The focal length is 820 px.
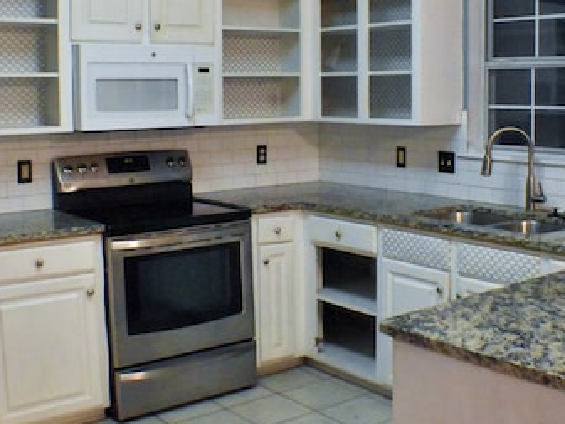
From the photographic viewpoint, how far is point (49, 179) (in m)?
4.11

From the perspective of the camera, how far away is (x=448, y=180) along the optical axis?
420cm

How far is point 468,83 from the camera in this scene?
407cm

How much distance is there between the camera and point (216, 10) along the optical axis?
4135mm

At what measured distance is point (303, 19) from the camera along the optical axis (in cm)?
445

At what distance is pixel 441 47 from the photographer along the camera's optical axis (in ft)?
13.0

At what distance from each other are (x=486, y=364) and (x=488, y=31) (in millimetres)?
2704

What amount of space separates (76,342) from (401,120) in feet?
5.98

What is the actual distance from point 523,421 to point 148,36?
284 cm

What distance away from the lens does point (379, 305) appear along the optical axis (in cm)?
383

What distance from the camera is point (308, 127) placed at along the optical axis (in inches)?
196

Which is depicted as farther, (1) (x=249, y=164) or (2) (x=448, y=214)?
(1) (x=249, y=164)

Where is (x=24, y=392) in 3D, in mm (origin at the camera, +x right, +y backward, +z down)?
(-1056, -3553, 741)

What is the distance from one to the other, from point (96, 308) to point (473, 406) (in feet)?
7.31

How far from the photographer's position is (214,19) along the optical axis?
13.6 feet

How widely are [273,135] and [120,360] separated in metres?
1.72

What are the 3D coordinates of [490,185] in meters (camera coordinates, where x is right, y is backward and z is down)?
(1.02, -3.97, -0.13)

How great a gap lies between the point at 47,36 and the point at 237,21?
3.45 ft

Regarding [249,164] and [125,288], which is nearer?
[125,288]

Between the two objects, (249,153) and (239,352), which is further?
(249,153)

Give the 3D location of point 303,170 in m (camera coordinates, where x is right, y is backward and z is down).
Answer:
(0.13, -5.00, -0.25)
